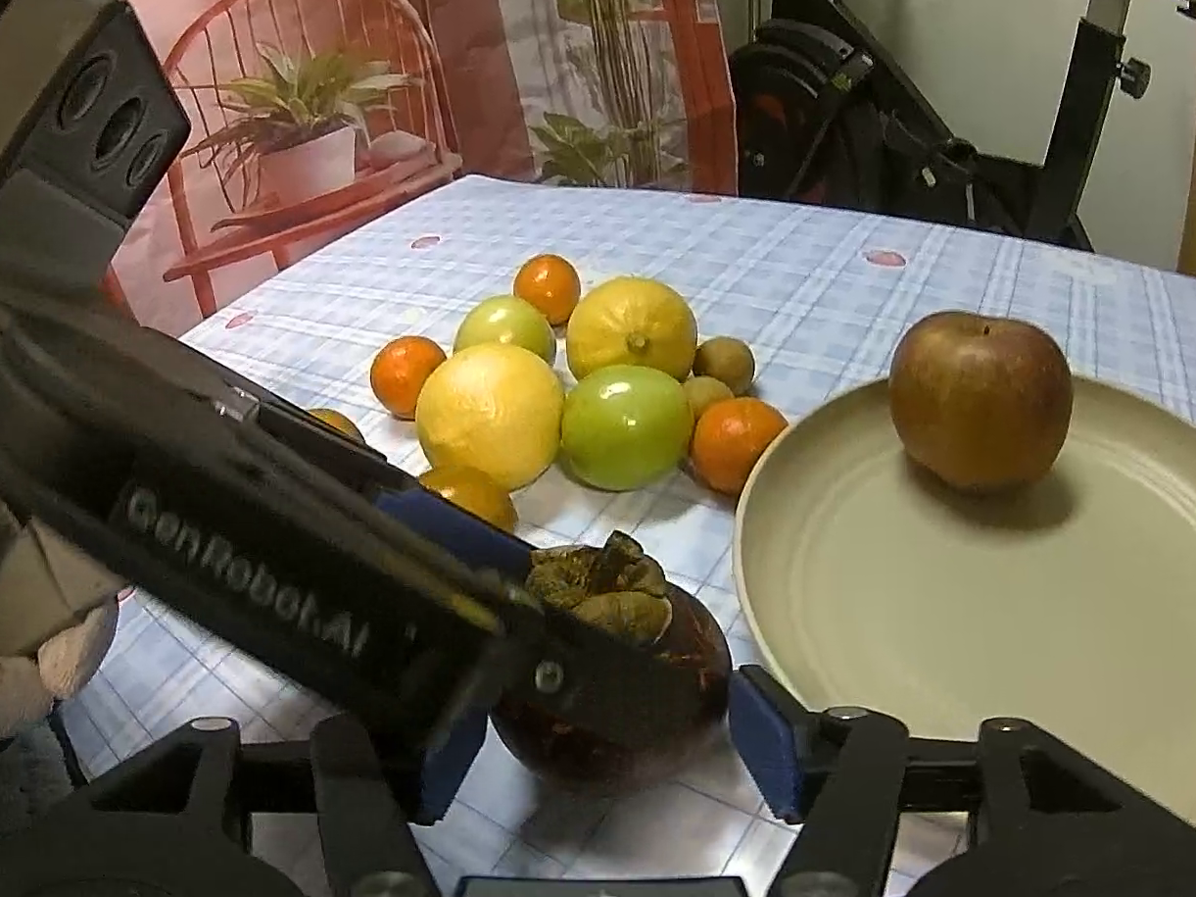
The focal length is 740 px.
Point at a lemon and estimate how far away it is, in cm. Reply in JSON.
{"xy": [490, 408], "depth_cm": 25.3}
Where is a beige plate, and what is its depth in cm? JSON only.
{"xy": [1137, 607], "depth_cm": 18.4}
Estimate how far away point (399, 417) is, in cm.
33.4
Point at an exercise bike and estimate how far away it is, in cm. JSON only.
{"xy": [833, 121], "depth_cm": 106.0}
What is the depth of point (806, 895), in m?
0.056
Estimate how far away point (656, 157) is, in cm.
113.0
